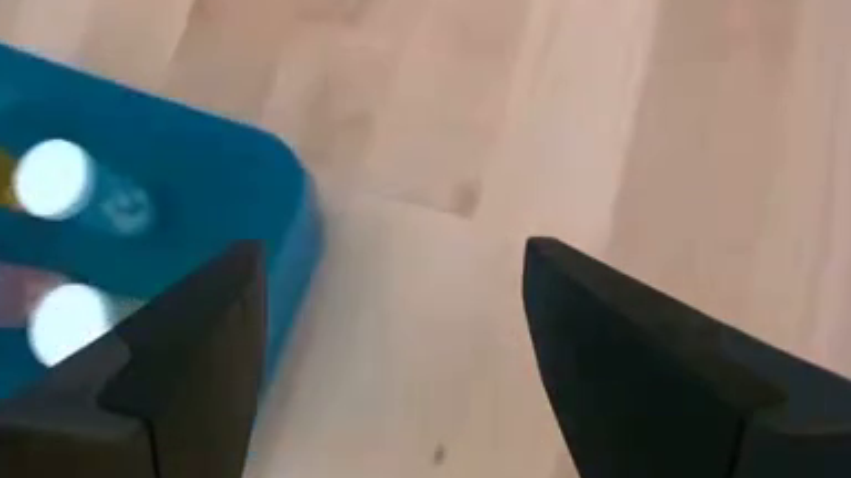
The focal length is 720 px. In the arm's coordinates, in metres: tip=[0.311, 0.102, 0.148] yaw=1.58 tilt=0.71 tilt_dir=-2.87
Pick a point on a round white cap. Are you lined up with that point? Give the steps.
Round white cap: at (74, 317)
Going straight down, the gripper lands at: (458, 341)
Error right in the picture ≈ -0.113 m
Error up in the picture ≈ 0.004 m
Picture right, in the arm's axes = (cos(yaw), sin(yaw)) = (cos(1.58), sin(1.58)) = (-0.009, 1.000)
Picture up, in the arm's axes = (-sin(yaw), cos(yaw)) = (-1.000, -0.009)
Move = error right × picture right + error up × picture up = -0.113 × (-0.009, 1.000) + 0.004 × (-1.000, -0.009) = (-0.003, -0.113) m
Goal = tip + move = (0.311, 0.102) + (-0.003, -0.113) = (0.308, -0.011) m
Length of the move = √((-0.003)² + (-0.113)²) = 0.113 m
Lined up (within 0.02 m)? 0.113 ≥ 0.02, so no
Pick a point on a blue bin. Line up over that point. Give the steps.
Blue bin: at (222, 173)
Going straight down, the gripper lands at: (458, 341)
Error right in the picture ≈ -0.090 m
Error up in the picture ≈ 0.067 m
Picture right, in the arm's axes = (cos(yaw), sin(yaw)) = (cos(1.58), sin(1.58)) = (-0.009, 1.000)
Picture up, in the arm's axes = (-sin(yaw), cos(yaw)) = (-1.000, -0.009)
Move = error right × picture right + error up × picture up = -0.090 × (-0.009, 1.000) + 0.067 × (-1.000, -0.009) = (-0.066, -0.091) m
Goal = tip + move = (0.311, 0.102) + (-0.066, -0.091) = (0.245, 0.011) m
Length of the move = √((-0.066)² + (-0.091)²) = 0.112 m
Lined up before moving (within 0.02 m)? 0.112 ≥ 0.02, so no
